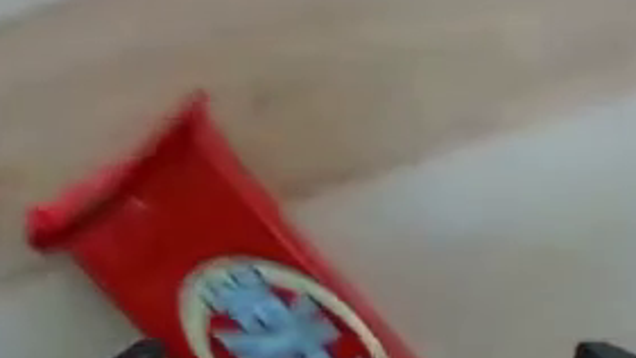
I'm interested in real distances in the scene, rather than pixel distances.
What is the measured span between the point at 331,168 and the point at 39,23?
5.3cm

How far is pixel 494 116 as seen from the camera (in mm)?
124

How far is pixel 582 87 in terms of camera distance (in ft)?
0.408

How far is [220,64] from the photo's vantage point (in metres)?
0.121

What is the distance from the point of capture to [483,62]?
12.3 centimetres

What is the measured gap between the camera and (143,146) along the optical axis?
12.1 cm

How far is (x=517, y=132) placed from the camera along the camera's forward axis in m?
0.124

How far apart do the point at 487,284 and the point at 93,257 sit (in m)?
0.065

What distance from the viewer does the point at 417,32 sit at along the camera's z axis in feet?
0.402

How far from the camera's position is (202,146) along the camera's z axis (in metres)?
0.112

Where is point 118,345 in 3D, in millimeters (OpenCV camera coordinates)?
(-34, 28, 122)

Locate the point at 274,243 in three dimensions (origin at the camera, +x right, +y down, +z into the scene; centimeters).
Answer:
(-0.7, 1.0, 11.2)

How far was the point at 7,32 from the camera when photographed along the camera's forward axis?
0.120m

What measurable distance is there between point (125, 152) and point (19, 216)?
2.1 cm

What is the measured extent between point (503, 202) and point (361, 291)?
28 mm

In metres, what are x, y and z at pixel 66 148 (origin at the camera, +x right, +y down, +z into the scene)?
(-0.041, -0.005, 0.121)

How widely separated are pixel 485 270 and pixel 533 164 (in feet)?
0.064

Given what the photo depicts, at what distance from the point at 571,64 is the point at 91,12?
3.11 inches
